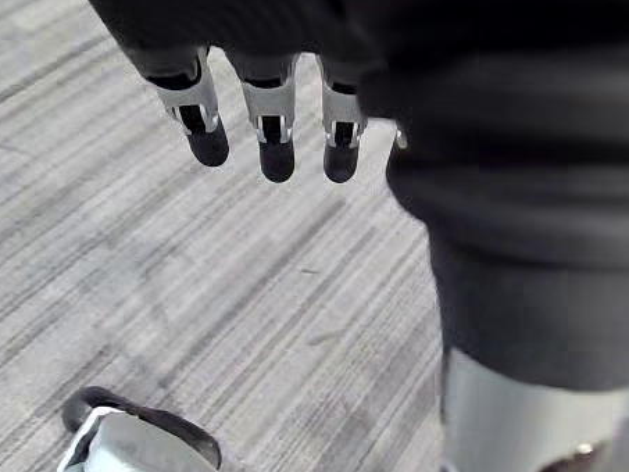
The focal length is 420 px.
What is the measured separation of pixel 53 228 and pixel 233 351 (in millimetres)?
288

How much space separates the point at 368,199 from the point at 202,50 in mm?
609

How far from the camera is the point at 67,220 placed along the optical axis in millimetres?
565

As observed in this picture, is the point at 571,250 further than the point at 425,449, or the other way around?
the point at 425,449

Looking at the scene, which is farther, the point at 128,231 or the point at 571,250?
the point at 128,231

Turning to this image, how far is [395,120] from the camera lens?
65 millimetres

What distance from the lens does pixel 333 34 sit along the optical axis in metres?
0.072

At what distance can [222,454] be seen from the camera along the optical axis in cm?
52.1

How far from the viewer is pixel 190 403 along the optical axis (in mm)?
530

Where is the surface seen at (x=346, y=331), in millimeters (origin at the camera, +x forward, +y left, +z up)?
(623, -49, -142)

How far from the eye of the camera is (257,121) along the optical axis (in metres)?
0.170

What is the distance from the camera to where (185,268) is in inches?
23.13

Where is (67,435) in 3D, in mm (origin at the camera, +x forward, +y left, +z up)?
(481, 286, -231)

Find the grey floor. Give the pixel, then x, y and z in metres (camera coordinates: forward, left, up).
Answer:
(65, 253), at (0.550, 0.324, -0.023)

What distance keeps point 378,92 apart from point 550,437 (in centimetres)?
6.0

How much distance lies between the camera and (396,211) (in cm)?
72.0

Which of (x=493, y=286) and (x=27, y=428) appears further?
(x=27, y=428)

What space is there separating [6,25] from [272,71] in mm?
706
